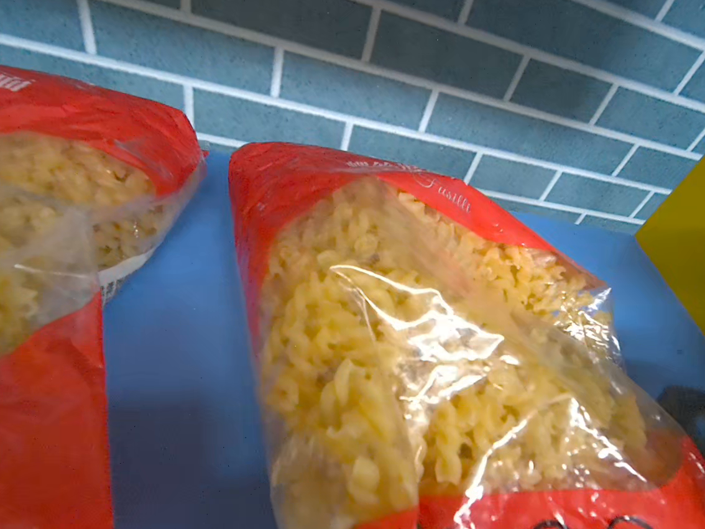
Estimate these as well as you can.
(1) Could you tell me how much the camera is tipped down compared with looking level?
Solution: 42 degrees.
